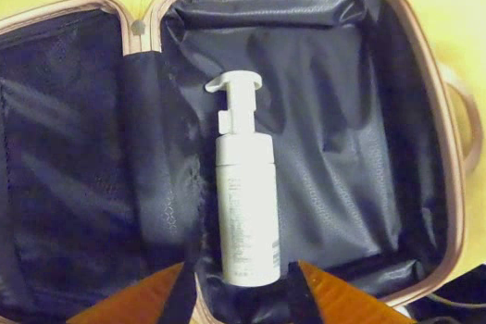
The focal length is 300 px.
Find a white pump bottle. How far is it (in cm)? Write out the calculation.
Pixel: (245, 169)
Endpoints: (217, 181), (274, 175)
Size in pixels = √((274 - 217)² + (181 - 175)²) = 57 px
True size ≈ 4.2 cm
Distance = focal length × true size / size in pixels = 300 × 4.2 / 57 = 22.1 cm
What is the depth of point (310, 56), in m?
0.266
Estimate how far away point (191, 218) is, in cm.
19.8
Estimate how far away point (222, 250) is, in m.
0.207
